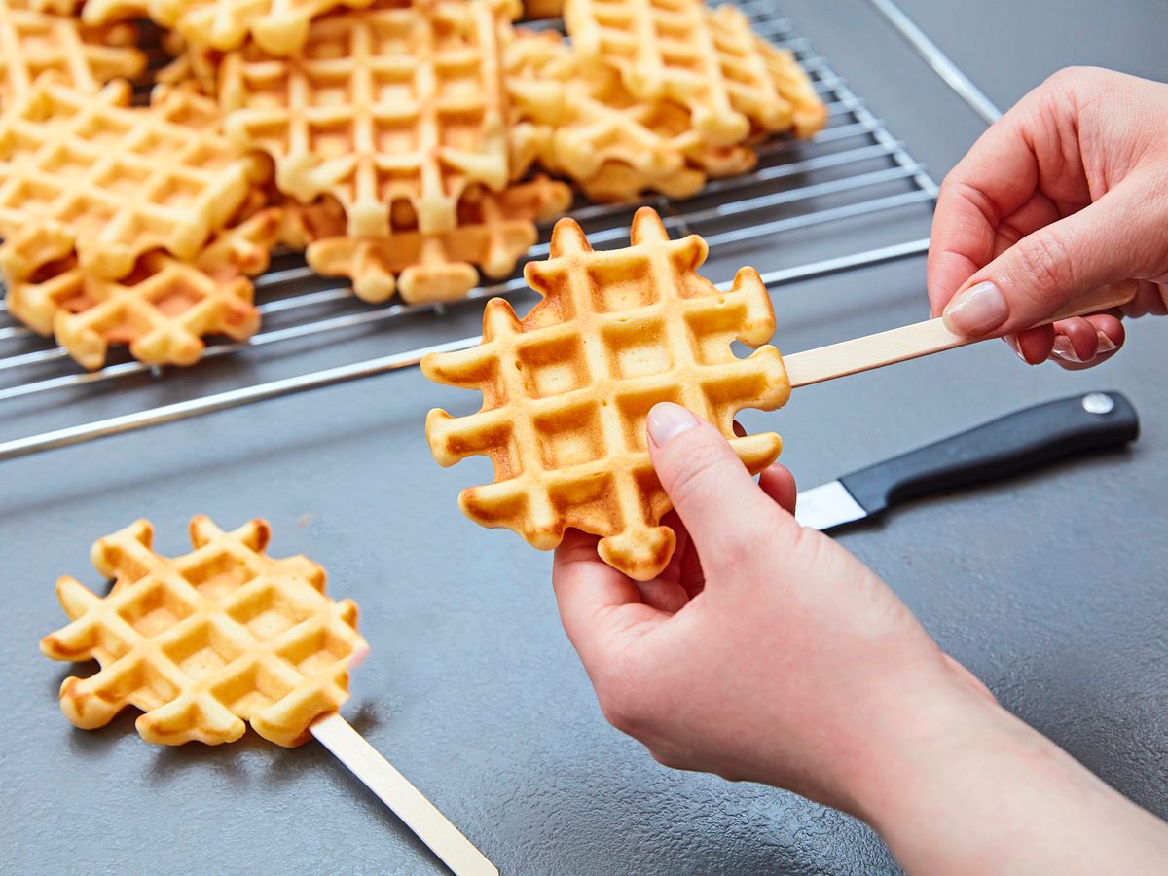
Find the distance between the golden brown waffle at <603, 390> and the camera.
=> About 44.4 centimeters
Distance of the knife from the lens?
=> About 54.0 centimeters
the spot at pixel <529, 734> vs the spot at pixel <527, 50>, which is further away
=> The spot at pixel <527, 50>
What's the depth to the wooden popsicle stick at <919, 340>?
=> About 45.3 centimeters
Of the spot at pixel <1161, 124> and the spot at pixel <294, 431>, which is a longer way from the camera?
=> The spot at pixel <294, 431>
